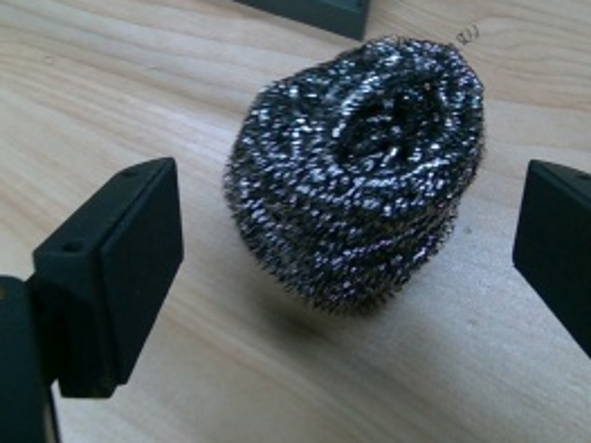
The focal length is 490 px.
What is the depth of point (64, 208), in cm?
14.6
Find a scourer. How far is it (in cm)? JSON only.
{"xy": [362, 174], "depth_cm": 9.9}
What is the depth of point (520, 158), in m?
0.156
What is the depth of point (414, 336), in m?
0.131
